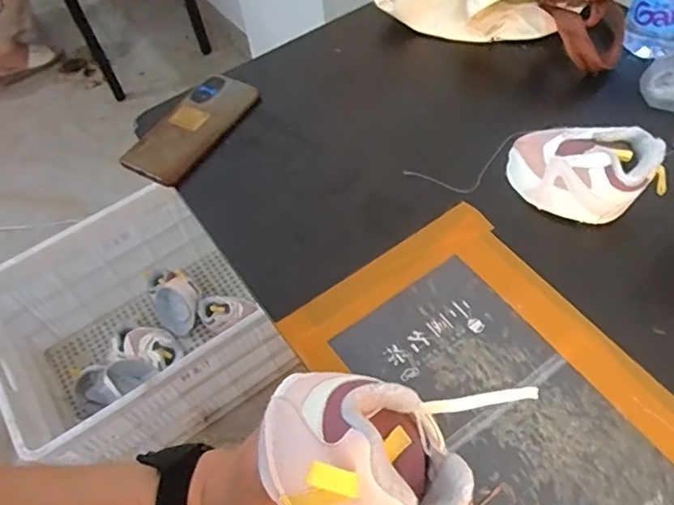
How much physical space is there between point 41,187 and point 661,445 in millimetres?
1696

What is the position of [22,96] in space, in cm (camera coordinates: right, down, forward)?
(-106.4, -52.7, 186.7)

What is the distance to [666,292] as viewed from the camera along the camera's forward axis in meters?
0.468

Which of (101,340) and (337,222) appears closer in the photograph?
(337,222)

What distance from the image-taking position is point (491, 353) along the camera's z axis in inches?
17.70

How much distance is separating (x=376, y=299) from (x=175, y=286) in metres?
0.883

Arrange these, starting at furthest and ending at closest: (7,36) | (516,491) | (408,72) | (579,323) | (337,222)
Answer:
(7,36)
(408,72)
(337,222)
(579,323)
(516,491)

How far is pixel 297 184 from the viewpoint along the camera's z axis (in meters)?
0.557

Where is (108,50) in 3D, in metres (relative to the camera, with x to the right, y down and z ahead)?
(-0.856, -0.758, 2.072)

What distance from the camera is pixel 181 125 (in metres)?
0.618

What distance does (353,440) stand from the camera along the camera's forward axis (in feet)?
0.748

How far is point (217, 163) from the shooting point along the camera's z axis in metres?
0.588

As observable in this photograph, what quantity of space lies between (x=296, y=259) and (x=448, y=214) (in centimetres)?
15.3

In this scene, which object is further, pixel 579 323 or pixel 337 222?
pixel 337 222

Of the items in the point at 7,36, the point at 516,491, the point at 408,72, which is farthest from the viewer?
the point at 7,36

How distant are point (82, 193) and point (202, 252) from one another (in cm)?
52.3

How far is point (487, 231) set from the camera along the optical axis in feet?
1.701

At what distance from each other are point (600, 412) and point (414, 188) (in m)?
0.262

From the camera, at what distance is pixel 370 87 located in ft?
2.141

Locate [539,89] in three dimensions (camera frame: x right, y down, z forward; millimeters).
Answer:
(247, -200, 675)

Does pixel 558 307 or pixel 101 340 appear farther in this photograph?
pixel 101 340

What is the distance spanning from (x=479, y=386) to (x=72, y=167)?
1626 mm

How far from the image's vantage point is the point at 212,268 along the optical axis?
4.685 feet
